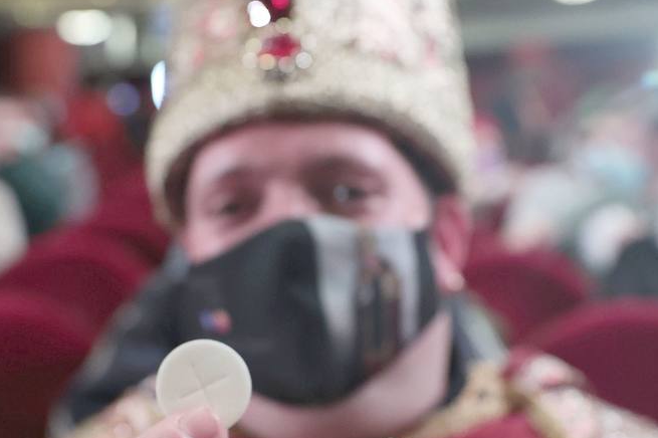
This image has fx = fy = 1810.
Query: Compute the depth of the black face mask at (314, 303) in camera coordinates. Measure in mm. No need to be exact. Use a full sentence.
Result: Measured from the camera, the black face mask at (314, 303) is 1031 millimetres away.
